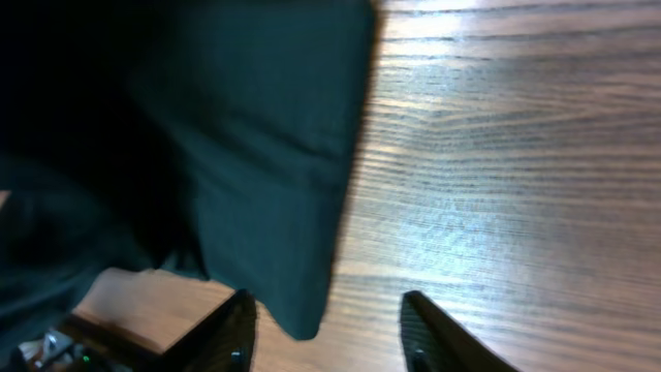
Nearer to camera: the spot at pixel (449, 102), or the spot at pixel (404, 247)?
the spot at pixel (449, 102)

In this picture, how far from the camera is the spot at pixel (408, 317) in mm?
around 88 mm

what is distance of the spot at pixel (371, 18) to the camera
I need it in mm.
around 142 mm

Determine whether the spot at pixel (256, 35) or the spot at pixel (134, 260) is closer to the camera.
the spot at pixel (256, 35)

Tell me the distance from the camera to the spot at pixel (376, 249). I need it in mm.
around 193 mm

